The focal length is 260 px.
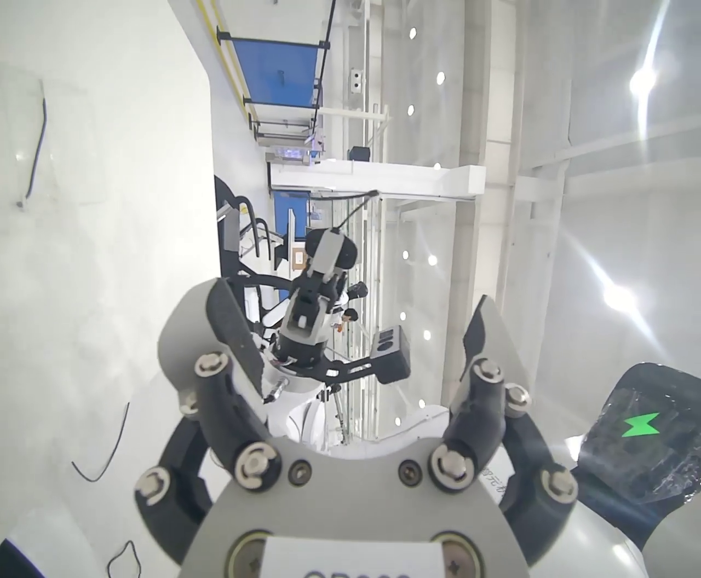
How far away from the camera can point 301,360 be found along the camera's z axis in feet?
0.922

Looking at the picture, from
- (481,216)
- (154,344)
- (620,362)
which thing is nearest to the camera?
(154,344)

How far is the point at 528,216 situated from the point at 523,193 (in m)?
0.356

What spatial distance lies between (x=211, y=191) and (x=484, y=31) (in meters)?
5.390

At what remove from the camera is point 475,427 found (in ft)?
0.224

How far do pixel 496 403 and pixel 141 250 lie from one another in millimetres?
445

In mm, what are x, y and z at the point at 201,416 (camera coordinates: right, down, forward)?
(-41, 34, 67)

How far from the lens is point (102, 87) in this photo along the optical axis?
26.2 centimetres

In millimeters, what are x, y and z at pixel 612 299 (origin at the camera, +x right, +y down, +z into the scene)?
(2925, 113, 2836)

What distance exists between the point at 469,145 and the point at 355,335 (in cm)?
455.6

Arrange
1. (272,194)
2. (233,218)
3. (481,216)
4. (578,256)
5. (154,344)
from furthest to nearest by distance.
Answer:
1. (272,194)
2. (481,216)
3. (578,256)
4. (233,218)
5. (154,344)

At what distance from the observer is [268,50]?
2611 mm

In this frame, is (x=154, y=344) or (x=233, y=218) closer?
(x=154, y=344)

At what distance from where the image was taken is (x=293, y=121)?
400.5 centimetres

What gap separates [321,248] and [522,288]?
14.862 ft

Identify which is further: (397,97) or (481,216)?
(397,97)

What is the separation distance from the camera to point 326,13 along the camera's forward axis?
2203 millimetres

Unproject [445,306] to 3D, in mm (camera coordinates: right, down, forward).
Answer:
(1739, 343, 5152)

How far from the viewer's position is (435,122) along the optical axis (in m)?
4.773

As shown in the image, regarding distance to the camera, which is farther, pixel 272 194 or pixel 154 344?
pixel 272 194

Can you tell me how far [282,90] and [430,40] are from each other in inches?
120.08

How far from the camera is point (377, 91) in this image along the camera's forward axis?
4986mm

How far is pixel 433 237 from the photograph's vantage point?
5.318 m
